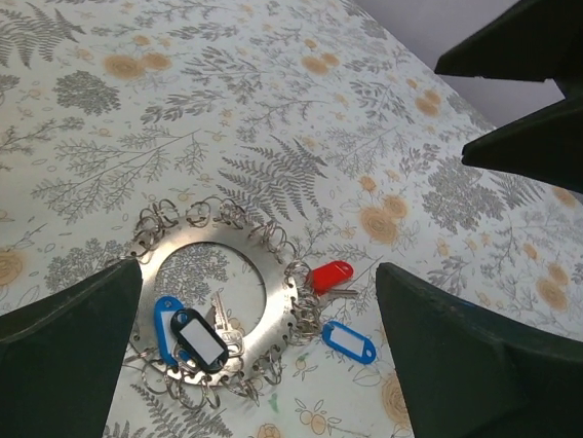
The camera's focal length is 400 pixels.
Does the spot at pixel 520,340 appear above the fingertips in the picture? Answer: No
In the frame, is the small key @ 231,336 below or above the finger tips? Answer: Below
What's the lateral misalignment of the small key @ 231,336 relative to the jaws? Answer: Left 20mm
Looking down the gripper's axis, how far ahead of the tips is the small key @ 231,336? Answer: 42mm
